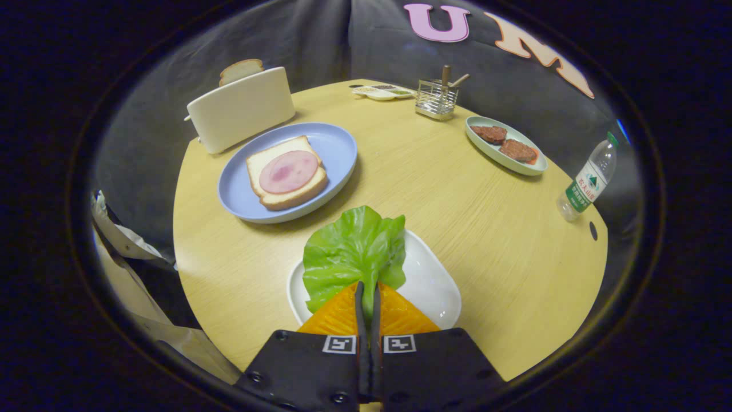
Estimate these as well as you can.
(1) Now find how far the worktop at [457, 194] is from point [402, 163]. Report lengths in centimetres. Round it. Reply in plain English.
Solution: Point [402, 163] and the worktop at [457, 194] are 10 centimeters apart.
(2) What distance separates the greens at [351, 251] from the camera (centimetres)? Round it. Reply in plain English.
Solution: The camera sees the greens at [351, 251] at a depth of 16 centimeters.
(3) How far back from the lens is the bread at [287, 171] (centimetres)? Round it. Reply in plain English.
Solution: The range from the camera to the bread at [287, 171] is 22 centimeters.
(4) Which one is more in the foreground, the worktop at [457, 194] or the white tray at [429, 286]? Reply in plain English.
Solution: Of the worktop at [457, 194] and the white tray at [429, 286], the one in front from the camera's view is the white tray.
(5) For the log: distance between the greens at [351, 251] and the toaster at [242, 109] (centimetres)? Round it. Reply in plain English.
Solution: The actual distance between the greens at [351, 251] and the toaster at [242, 109] is close to 38 centimeters.
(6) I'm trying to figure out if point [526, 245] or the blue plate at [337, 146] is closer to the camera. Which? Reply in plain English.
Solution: Between point [526, 245] and the blue plate at [337, 146], the lens is nearest to point [526, 245].
